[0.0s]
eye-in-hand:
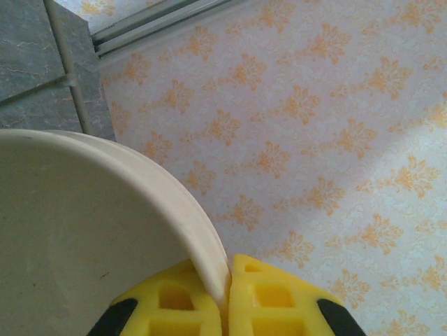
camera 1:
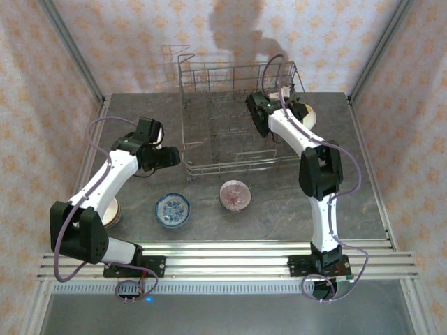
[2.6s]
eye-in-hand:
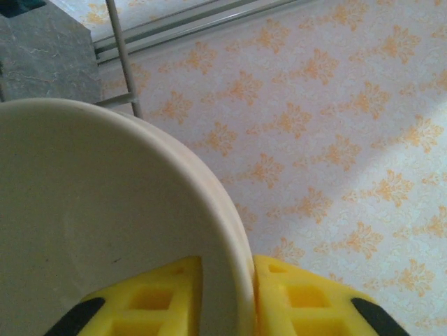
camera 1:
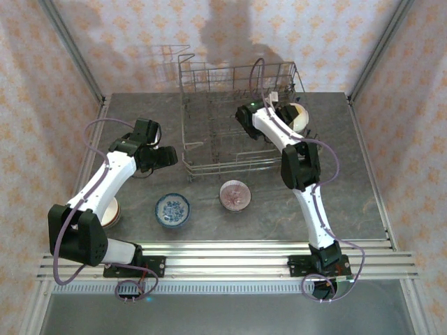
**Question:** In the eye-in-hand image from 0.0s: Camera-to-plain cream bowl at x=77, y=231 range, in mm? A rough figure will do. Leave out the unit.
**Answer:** 112

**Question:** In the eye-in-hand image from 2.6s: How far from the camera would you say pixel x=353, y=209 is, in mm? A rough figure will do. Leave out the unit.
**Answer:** 436

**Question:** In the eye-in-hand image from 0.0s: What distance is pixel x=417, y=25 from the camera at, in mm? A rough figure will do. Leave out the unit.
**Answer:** 367

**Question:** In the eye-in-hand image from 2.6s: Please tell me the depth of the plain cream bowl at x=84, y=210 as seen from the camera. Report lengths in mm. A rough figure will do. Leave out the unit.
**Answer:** 121

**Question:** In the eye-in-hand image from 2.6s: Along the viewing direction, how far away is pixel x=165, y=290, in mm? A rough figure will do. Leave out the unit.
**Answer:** 70

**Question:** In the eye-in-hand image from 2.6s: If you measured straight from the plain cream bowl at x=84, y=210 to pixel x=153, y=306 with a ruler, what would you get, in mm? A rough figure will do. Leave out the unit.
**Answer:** 69

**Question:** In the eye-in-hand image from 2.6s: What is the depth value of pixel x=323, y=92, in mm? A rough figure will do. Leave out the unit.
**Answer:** 439

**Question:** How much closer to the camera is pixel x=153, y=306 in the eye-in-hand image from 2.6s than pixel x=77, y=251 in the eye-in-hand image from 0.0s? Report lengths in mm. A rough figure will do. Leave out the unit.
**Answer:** 45

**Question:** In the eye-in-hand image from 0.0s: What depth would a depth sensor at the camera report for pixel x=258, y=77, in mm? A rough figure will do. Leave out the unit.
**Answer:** 426

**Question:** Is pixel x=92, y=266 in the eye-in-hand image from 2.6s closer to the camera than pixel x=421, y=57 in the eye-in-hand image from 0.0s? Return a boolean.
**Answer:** True

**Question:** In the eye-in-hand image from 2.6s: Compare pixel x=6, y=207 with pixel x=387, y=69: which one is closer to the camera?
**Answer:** pixel x=6, y=207

